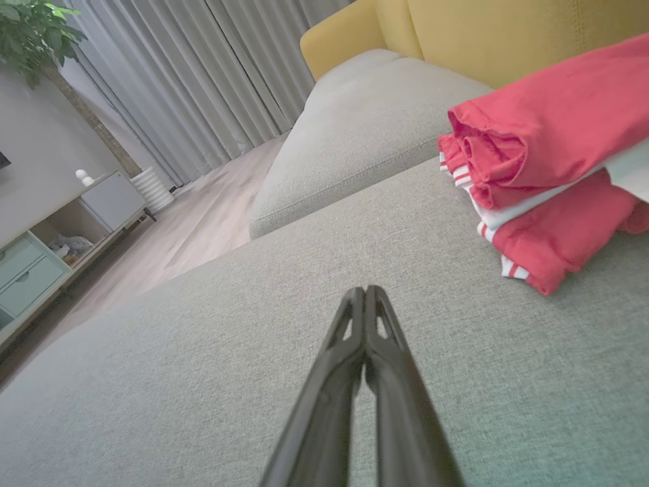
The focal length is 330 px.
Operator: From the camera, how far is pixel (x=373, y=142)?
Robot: 0.61m
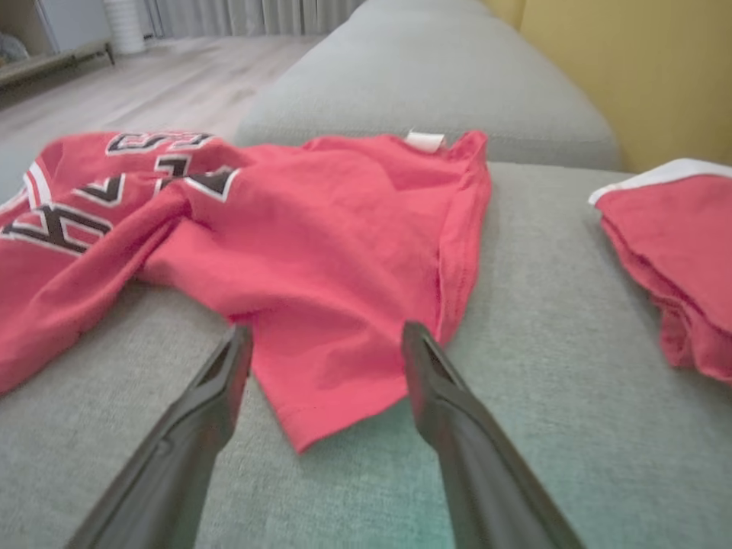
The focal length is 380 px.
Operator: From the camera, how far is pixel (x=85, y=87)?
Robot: 2.03m
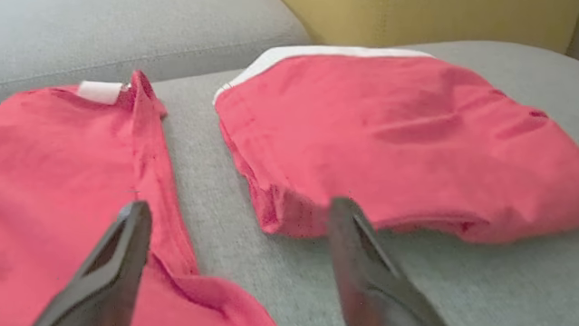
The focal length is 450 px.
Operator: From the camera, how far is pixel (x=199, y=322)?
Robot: 0.15m
